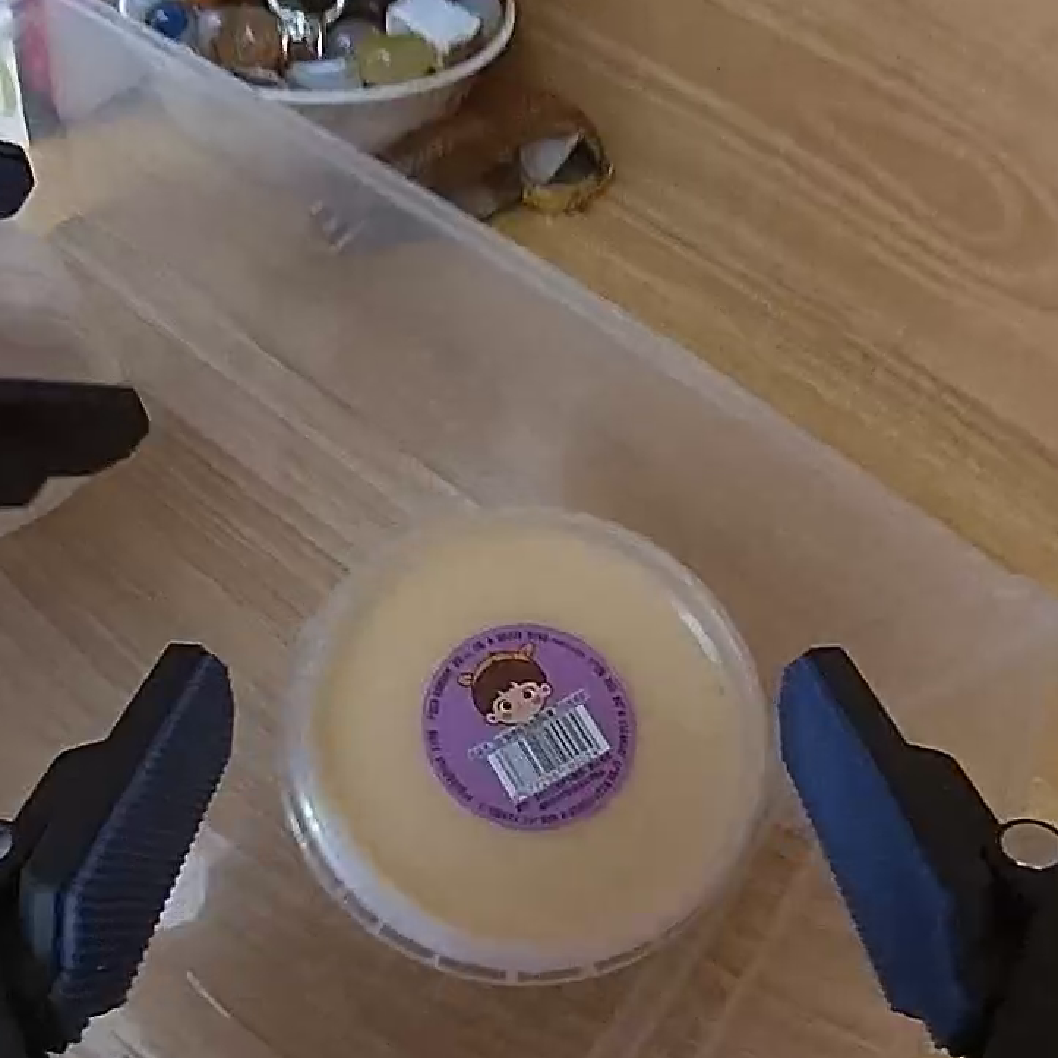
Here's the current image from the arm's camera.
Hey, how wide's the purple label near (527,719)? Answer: 2.9 cm
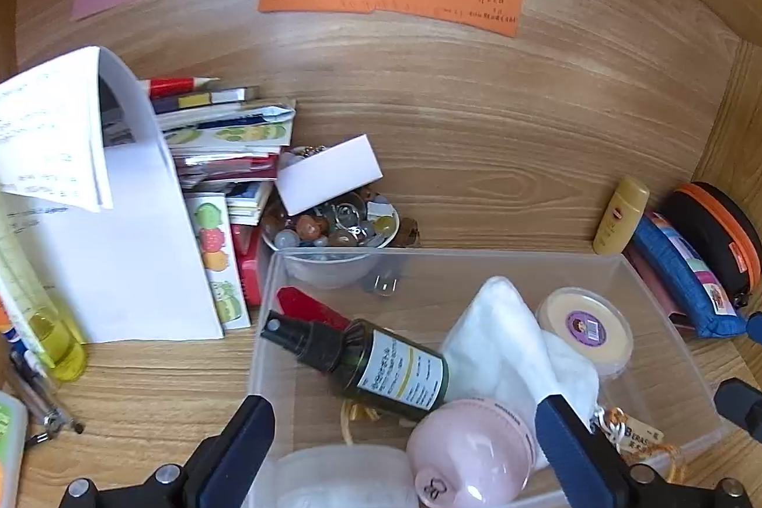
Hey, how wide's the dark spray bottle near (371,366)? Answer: 3.7 cm
